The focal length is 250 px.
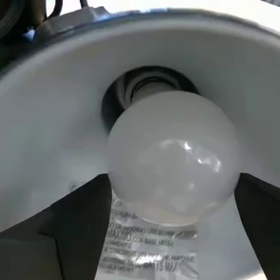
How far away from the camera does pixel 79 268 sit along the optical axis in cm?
7.2

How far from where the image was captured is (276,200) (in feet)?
0.246

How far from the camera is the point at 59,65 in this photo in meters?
0.092

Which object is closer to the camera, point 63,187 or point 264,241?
point 264,241

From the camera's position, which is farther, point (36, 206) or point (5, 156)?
point (36, 206)

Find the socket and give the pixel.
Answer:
(147, 82)

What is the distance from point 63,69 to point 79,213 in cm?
5.4

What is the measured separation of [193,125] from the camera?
0.295ft

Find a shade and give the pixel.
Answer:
(69,109)

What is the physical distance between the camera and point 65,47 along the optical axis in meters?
0.080

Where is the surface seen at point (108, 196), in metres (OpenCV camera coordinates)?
(-0.012, 0.022, 0.098)

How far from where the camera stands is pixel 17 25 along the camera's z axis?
0.186 m

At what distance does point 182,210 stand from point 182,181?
1.1cm

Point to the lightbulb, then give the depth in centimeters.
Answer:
(172, 163), 8.9 centimeters

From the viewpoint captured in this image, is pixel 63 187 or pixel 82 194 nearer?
pixel 82 194

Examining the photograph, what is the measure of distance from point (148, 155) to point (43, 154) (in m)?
0.063

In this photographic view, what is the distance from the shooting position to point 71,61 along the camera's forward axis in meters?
0.093

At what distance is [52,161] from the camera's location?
0.131m

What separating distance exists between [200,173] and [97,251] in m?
0.045

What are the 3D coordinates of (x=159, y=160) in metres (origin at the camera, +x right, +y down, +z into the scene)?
(0.007, 0.007, 0.089)
